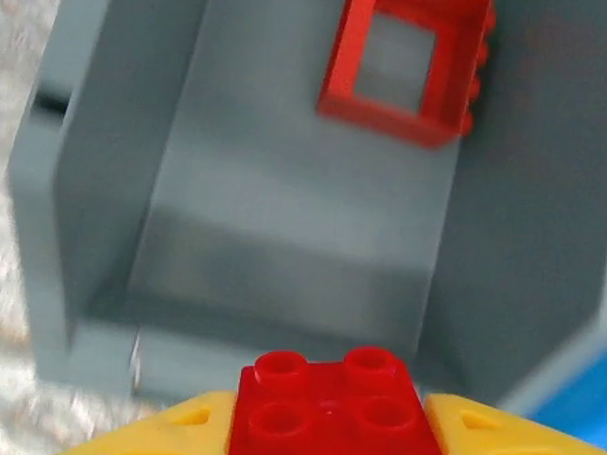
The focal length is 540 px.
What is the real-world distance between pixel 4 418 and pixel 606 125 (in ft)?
0.783

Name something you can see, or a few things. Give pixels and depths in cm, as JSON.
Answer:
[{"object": "red brick", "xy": [336, 435], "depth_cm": 6.9}]

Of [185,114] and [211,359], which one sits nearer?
[211,359]

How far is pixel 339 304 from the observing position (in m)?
0.235

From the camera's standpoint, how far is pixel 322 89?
0.226 meters

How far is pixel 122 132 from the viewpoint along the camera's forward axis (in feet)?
0.526

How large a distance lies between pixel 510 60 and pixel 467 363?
12.4 cm

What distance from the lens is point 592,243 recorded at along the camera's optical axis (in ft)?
0.457

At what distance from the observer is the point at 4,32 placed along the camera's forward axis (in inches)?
9.00

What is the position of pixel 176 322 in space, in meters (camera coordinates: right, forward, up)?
(-0.044, 0.190, -0.033)

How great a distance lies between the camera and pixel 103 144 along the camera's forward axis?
0.145 metres

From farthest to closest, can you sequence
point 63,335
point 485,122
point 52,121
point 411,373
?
point 485,122, point 411,373, point 63,335, point 52,121

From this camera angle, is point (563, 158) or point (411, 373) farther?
point (411, 373)

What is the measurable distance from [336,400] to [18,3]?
232 mm

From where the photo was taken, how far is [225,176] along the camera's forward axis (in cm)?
23.3

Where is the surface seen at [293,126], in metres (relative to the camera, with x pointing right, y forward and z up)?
(-0.004, 0.239, 0.045)

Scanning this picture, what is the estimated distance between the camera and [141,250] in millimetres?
226

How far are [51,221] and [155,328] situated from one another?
0.204 ft
